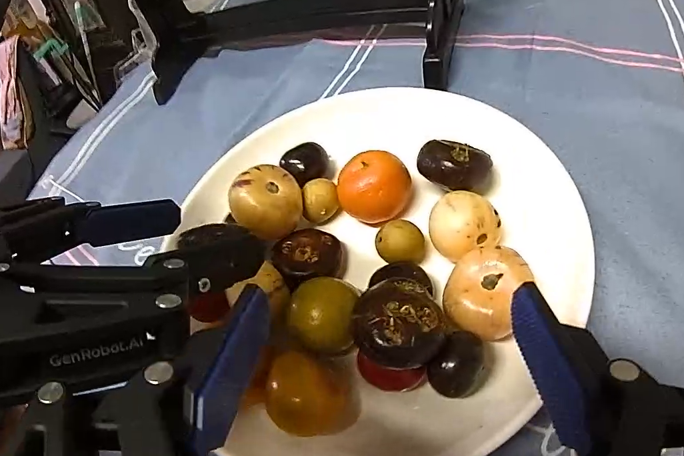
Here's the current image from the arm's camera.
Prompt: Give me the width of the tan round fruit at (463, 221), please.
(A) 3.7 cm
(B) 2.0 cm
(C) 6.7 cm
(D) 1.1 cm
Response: (A) 3.7 cm

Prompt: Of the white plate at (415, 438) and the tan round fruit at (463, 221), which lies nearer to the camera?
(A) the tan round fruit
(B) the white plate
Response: (B) the white plate

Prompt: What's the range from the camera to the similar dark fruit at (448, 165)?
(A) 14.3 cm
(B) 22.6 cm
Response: (B) 22.6 cm

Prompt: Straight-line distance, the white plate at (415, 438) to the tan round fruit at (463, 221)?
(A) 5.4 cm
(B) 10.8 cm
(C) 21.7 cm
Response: (B) 10.8 cm

